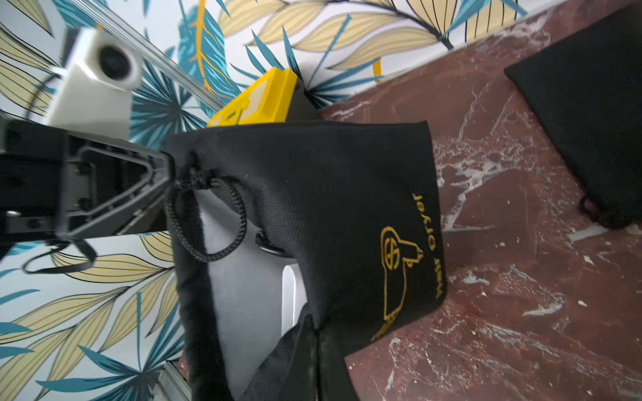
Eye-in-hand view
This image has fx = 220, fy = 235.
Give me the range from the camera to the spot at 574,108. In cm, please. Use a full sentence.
The spot at 574,108 appears at a camera distance of 27.2 centimeters.

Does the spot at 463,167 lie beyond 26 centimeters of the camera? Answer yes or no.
Yes

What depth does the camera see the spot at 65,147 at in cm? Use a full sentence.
The depth of the spot at 65,147 is 14.6 centimeters.

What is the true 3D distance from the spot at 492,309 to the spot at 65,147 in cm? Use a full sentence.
As the crow flies, the spot at 492,309 to the spot at 65,147 is 40.3 centimeters.

